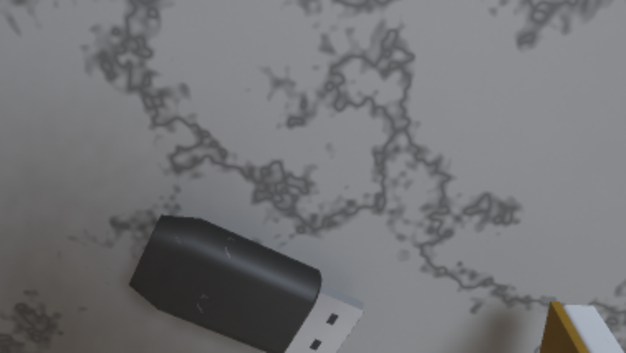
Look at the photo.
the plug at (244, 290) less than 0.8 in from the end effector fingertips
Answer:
yes
